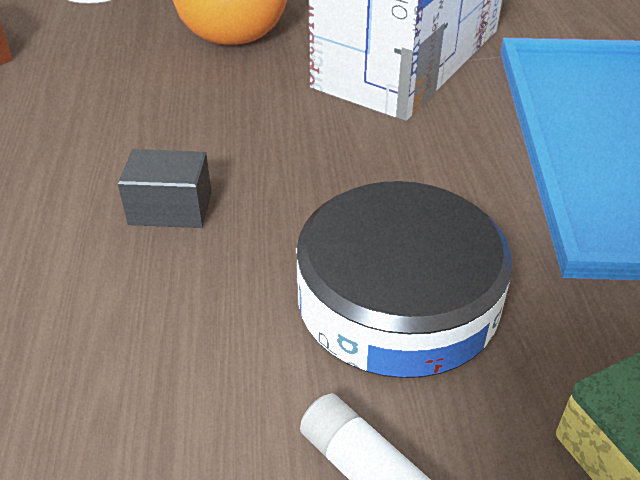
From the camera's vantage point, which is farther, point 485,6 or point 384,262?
point 485,6

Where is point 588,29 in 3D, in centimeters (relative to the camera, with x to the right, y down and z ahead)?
(18.0, -14.1, 48.8)

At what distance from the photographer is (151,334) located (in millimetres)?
297

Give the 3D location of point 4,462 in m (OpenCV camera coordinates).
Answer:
(-0.111, 0.078, 0.256)

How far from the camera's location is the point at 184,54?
464mm

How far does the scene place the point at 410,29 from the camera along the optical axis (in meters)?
0.37

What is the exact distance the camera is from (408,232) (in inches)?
11.43

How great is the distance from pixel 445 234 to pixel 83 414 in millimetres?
154

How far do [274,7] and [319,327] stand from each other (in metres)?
0.24

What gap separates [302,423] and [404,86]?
8.31 inches

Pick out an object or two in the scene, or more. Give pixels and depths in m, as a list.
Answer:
- can (402,278): 0.272 m

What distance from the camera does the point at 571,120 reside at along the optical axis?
404mm

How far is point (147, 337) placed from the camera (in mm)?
296

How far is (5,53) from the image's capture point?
0.45 metres

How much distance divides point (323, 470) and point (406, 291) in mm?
70

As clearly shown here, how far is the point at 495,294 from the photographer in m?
0.27

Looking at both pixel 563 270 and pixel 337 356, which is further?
pixel 563 270

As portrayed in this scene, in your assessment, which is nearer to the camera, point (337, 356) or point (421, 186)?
point (337, 356)
